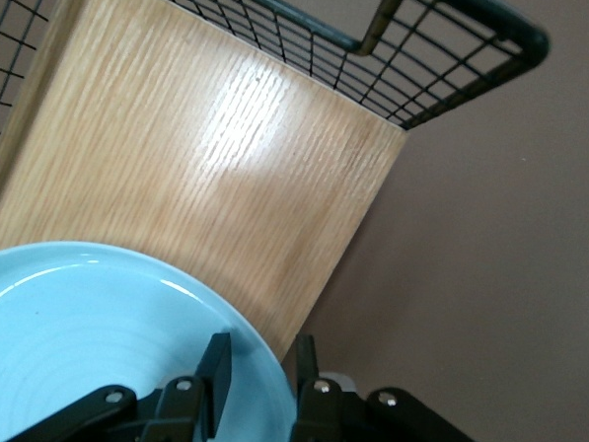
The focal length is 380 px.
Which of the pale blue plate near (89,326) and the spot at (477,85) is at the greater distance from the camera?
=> Probably the pale blue plate near (89,326).
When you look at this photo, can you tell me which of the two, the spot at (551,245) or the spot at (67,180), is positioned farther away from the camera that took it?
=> My answer is the spot at (551,245).
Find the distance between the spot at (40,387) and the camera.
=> 6.5 inches or so.
